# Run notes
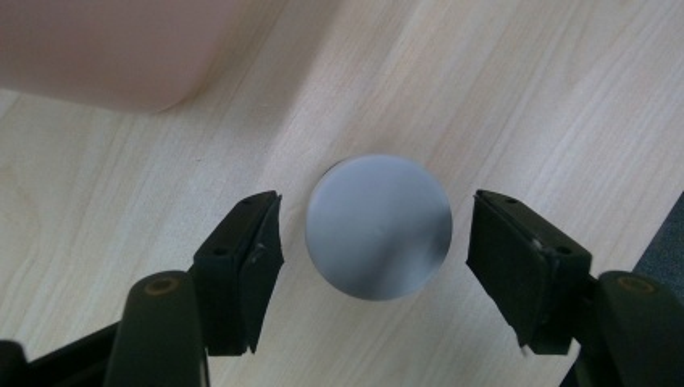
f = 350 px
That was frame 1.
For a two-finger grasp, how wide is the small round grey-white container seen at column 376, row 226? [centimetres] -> 3.9 centimeters
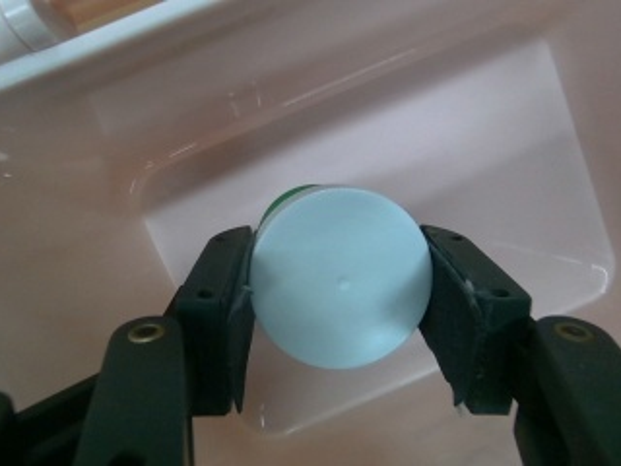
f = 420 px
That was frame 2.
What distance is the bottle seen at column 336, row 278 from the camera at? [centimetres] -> 9.1 centimeters
